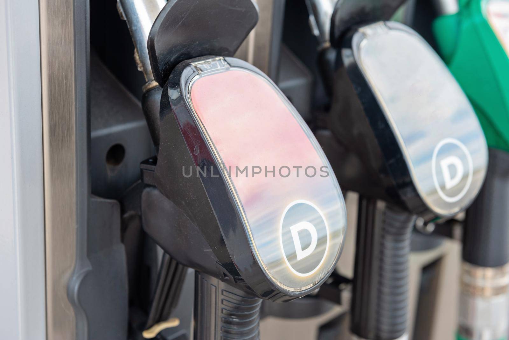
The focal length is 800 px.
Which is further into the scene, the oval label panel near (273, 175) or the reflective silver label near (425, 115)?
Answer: The reflective silver label.
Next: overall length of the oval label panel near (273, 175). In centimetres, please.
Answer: 14.0 centimetres.
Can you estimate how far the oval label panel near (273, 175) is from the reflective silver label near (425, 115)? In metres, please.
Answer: 0.163 metres.
